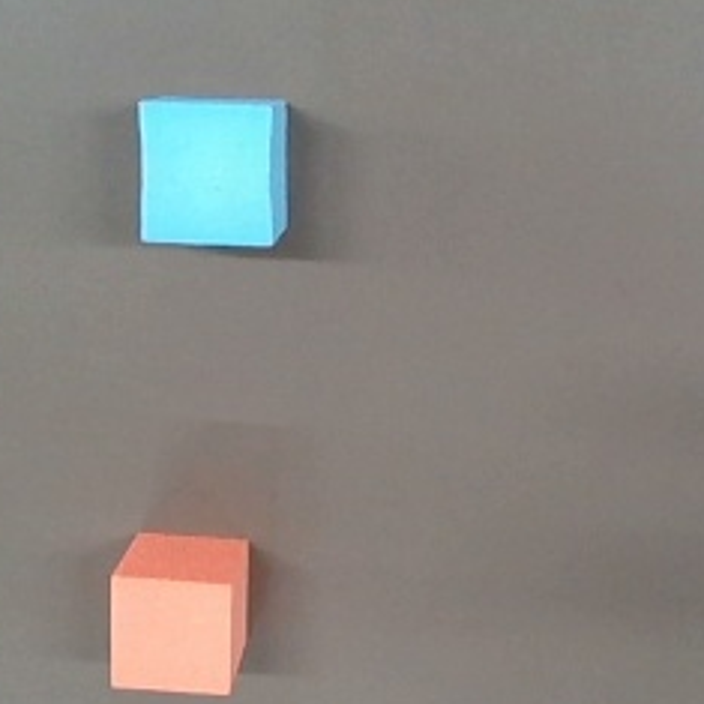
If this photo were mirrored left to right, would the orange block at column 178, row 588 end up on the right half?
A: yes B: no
A

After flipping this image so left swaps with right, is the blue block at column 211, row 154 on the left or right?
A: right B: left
A

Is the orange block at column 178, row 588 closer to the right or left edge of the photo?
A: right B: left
B

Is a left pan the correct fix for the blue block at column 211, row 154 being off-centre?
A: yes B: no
A

